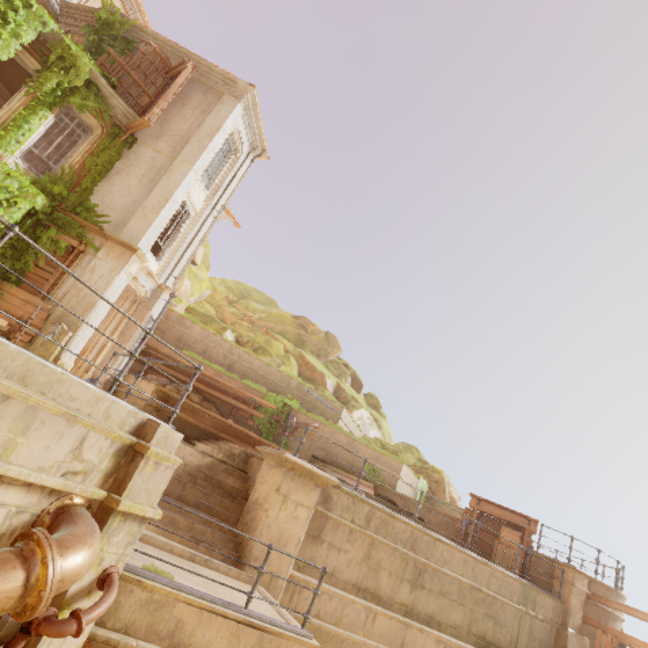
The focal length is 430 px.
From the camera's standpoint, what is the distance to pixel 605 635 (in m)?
14.7

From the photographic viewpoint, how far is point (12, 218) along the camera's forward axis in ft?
41.9

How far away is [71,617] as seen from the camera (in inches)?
187

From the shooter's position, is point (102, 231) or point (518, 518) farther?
point (518, 518)

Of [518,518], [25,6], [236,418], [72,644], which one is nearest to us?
[72,644]

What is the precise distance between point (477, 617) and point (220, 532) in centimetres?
819

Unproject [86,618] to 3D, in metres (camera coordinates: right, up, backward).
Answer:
(-2.57, -3.13, -4.82)

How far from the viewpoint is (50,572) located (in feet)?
13.1

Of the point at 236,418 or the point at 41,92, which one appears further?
the point at 236,418

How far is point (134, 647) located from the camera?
6.09 metres

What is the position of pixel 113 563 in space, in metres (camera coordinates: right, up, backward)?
(-2.67, -2.98, -5.61)

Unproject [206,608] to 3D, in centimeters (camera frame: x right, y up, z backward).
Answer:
(-176, -415, -670)

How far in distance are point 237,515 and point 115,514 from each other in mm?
5683

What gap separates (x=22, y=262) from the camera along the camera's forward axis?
42.5 feet

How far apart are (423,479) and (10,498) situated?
66.7 ft

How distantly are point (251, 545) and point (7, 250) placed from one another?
1114 cm

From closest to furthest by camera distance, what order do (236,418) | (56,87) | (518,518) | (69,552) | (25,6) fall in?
(69,552)
(25,6)
(56,87)
(518,518)
(236,418)

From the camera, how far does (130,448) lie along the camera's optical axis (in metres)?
5.72

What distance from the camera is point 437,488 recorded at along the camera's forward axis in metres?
23.3

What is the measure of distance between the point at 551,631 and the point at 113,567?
47.7 ft

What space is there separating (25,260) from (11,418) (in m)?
11.1

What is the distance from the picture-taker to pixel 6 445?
4.35m

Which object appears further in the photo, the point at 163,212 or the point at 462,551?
the point at 163,212
